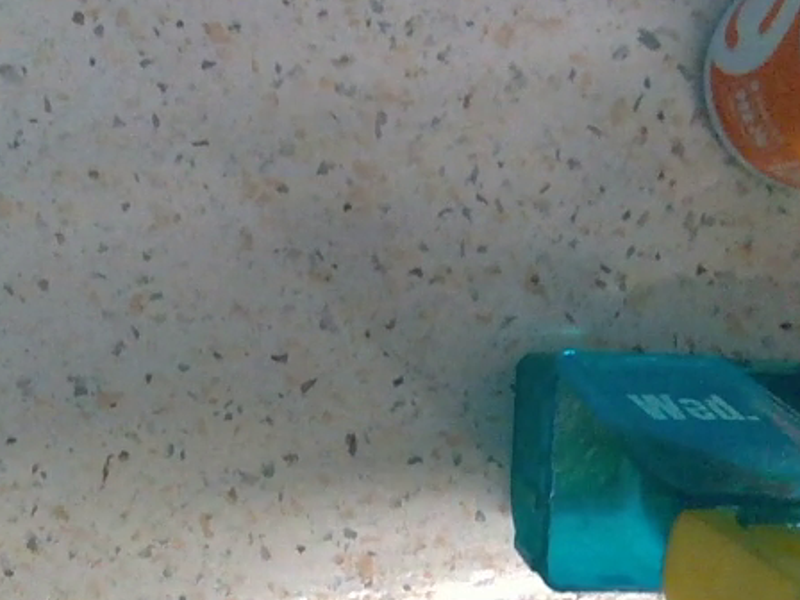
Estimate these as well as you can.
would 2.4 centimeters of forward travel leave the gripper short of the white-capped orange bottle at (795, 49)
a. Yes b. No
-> a.
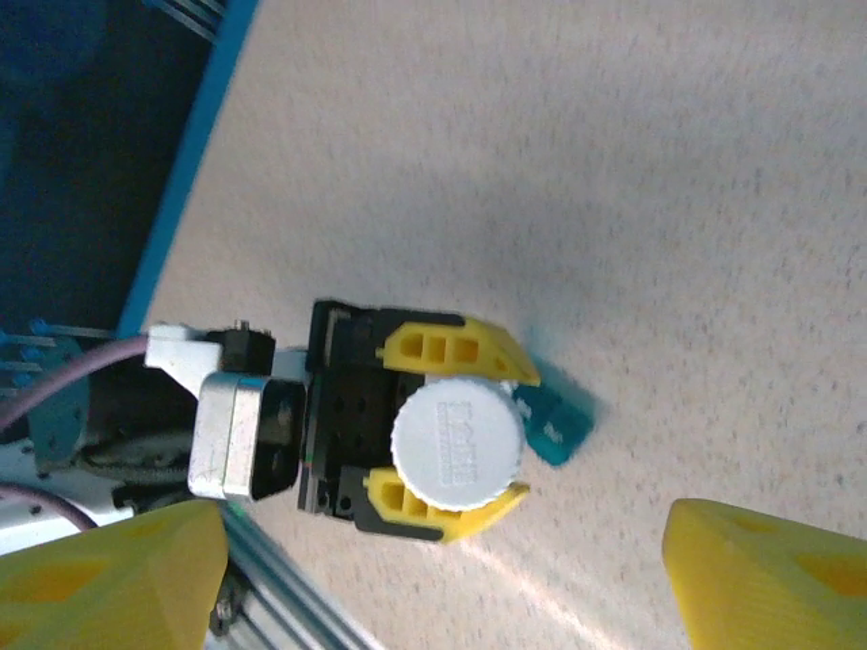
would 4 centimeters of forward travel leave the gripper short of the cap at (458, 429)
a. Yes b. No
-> a.
